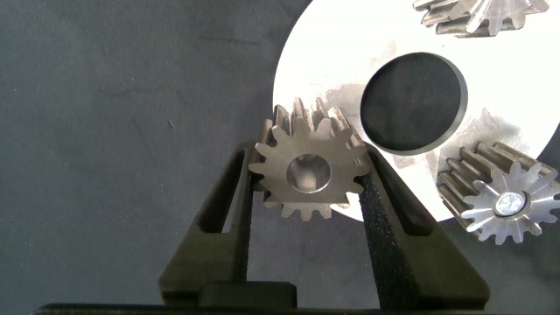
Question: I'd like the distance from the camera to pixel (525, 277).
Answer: 17.9 cm

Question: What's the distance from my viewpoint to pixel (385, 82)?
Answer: 14.0 cm

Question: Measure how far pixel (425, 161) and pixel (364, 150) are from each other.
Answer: 6.9 cm

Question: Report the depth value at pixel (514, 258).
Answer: 17.4 cm

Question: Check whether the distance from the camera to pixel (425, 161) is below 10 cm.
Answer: No

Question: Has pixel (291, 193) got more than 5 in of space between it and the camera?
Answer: No

